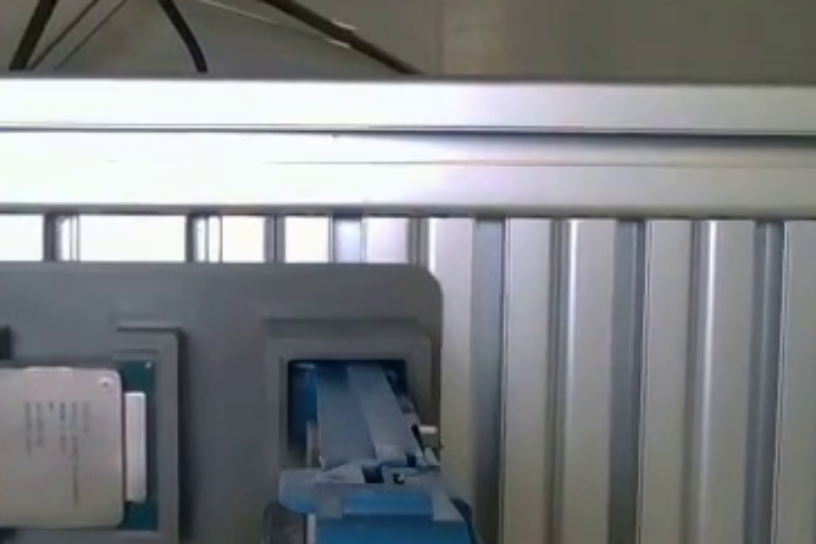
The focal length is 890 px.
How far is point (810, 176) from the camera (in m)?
0.26
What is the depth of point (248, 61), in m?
1.07
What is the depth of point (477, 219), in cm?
25.5
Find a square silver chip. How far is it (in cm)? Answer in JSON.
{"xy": [50, 421], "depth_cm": 23.1}
